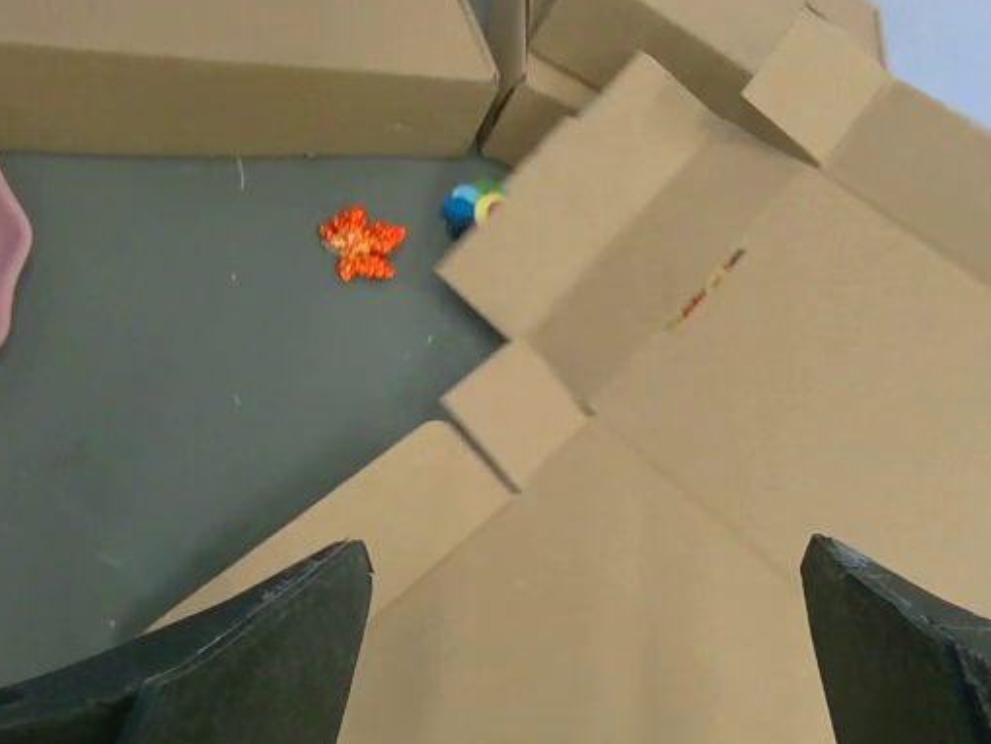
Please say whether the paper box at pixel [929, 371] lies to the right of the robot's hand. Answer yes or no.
Yes
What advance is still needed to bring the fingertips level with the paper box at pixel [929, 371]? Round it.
That'd be 21 cm.
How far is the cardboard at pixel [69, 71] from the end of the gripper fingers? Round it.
Distance is 34 cm.
